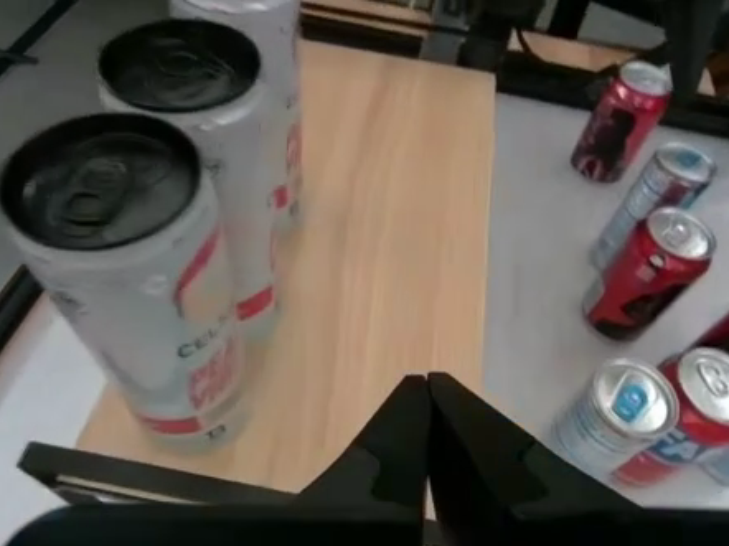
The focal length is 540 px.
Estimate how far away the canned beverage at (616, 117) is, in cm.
57.8
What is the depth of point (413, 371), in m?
0.294
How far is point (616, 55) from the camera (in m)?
0.790
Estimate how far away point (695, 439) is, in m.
0.342
